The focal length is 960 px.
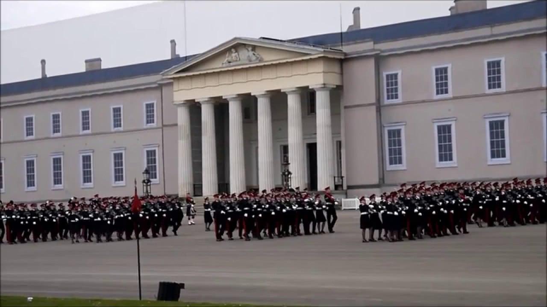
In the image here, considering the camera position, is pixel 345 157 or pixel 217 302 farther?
pixel 345 157

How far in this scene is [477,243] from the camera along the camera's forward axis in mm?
24453

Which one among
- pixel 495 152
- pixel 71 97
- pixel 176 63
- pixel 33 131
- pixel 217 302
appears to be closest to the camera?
pixel 217 302

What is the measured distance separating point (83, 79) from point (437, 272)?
977 inches

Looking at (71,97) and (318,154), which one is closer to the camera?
(71,97)

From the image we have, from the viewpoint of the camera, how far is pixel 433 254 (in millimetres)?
21938

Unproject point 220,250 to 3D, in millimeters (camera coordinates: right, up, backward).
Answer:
(-1489, -2708, -26875)

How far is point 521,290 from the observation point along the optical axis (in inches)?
588

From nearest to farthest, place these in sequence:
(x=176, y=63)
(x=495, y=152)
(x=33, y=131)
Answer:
(x=33, y=131) < (x=495, y=152) < (x=176, y=63)

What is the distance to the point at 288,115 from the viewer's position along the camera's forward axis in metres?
53.0

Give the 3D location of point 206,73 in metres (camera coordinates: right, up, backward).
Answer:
(-3.83, 4.58, -54.94)

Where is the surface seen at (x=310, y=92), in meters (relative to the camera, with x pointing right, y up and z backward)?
(2.13, 3.46, -54.59)

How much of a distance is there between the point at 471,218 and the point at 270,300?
1852cm

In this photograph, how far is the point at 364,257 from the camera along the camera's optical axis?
73.2 feet

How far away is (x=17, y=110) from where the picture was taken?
44.1ft

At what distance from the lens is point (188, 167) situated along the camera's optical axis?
56406 mm

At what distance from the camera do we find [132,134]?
189ft

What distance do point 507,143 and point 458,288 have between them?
31425 millimetres

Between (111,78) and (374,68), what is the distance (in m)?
13.5

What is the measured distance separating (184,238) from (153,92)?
25.9 metres

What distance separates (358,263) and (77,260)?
8.79m

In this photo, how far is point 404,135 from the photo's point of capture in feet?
164

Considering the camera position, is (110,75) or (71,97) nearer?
(71,97)
